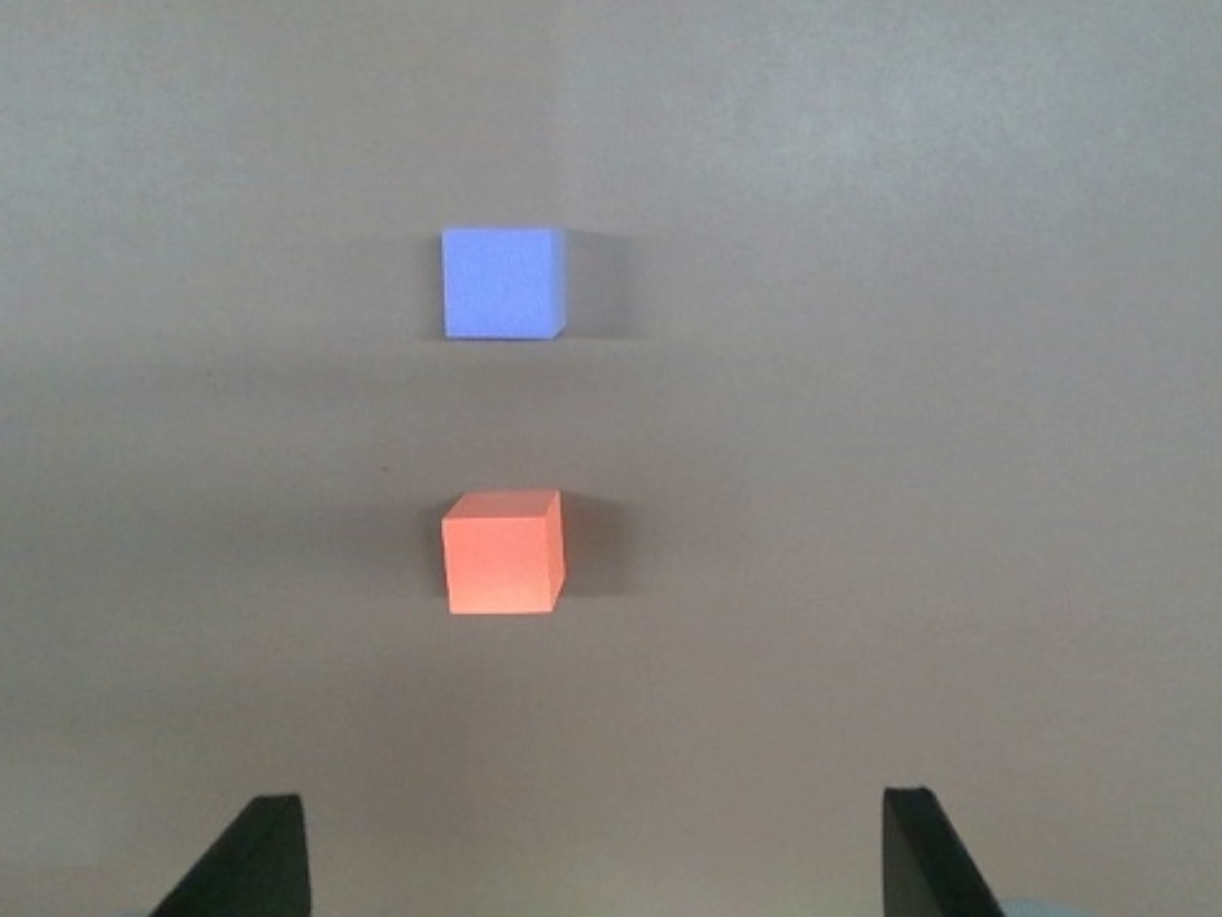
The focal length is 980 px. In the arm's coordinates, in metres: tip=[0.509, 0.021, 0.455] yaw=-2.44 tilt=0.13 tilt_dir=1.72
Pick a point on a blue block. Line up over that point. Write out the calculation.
Blue block: at (506, 271)
Where the gripper would land: (686, 382)
Error right in the image ≈ -0.097 m
Error up in the image ≈ 0.071 m
Image right, in the arm's axes = (cos(yaw), sin(yaw)) = (cos(-2.44), sin(-2.44)) = (-0.764, -0.645)
Image up, in the arm's axes = (-sin(yaw), cos(yaw)) = (0.645, -0.764)
Move = error right × image right + error up × image up = -0.097 × (-0.764, -0.645) + 0.071 × (0.645, -0.764) = (0.120, 0.008) m
New position = tip + move = (0.509, 0.021) + (0.120, 0.008) = (0.629, 0.029) m
Length of the move = √(0.120² + 0.008²) = 0.120 m
Lined up already (within 0.02 m)? 0.120 ≥ 0.02, so no
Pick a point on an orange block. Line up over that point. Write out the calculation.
Orange block: at (498, 534)
Where the gripper would land: (686, 382)
Error right in the image ≈ -0.108 m
Error up in the image ≈ -0.081 m
Image right, in the arm's axes = (cos(yaw), sin(yaw)) = (cos(-2.44), sin(-2.44)) = (-0.764, -0.645)
Image up, in the arm's axes = (-sin(yaw), cos(yaw)) = (0.645, -0.764)
Move = error right × image right + error up × image up = -0.108 × (-0.764, -0.645) + (-0.081) × (0.645, -0.764) = (0.030, 0.132) m
New position = tip + move = (0.509, 0.021) + (0.030, 0.132) = (0.539, 0.153) m
Length of the move = √(0.030² + 0.132²) = 0.135 m
Lined up already (within 0.02 m)? 0.135 ≥ 0.02, so no
